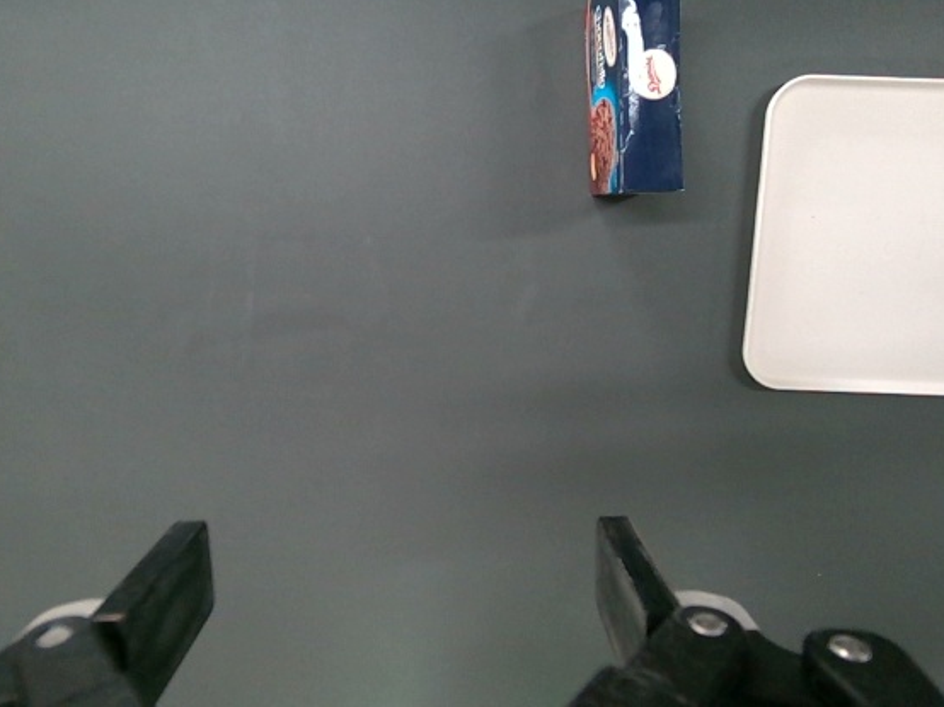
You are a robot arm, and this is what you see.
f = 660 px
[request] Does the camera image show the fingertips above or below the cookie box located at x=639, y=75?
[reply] below
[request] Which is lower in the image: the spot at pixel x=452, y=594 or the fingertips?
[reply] the spot at pixel x=452, y=594
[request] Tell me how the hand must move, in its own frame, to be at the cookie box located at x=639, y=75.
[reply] right 14.3 centimeters / up 15.8 centimeters / forward 30.4 centimeters
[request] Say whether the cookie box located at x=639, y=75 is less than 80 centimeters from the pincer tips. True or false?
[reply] true
